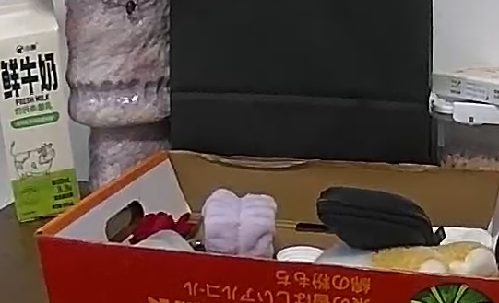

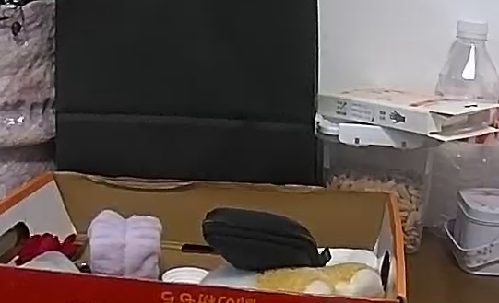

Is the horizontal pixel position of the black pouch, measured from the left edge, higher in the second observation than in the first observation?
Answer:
no
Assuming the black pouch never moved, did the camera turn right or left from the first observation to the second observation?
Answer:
right
